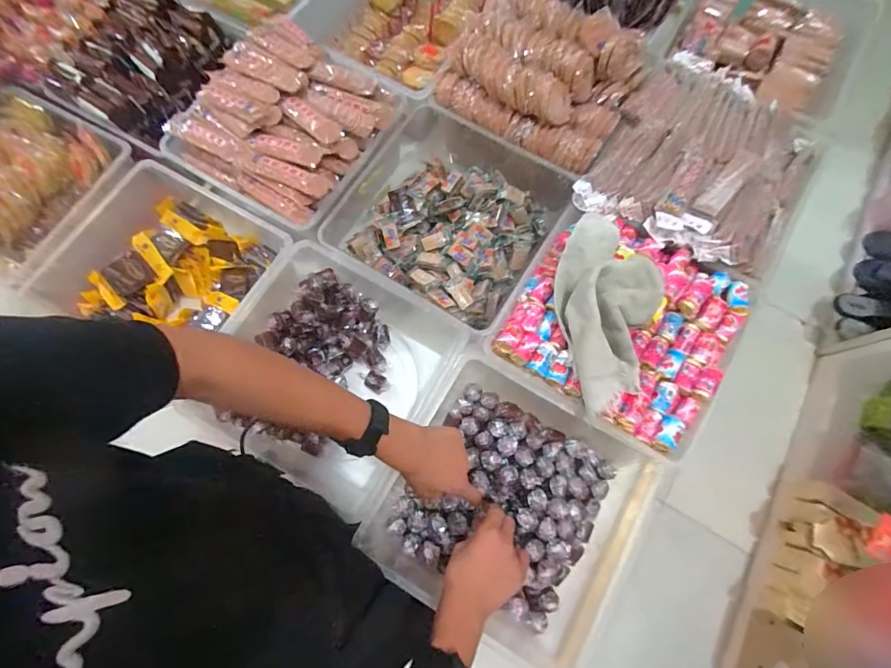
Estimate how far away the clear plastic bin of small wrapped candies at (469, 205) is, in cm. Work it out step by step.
Edges: (366, 165), (533, 260)
Actual size ≈ 31.7 cm
Size in the image = √((533 - 366)² + (260 - 165)²) = 192 px
Focal length ≈ 420 px
Depth = focal length × actual size / size in the image = 420 × 31.7 / 192 = 69.3 cm
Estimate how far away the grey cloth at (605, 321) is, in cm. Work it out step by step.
Edges: (635, 253), (591, 415)
Actual size ≈ 20.9 cm
Size in the image = √((635 - 591)² + (415 - 253)²) = 168 px
Depth = focal length × actual size / size in the image = 420 × 20.9 / 168 = 52.2 cm
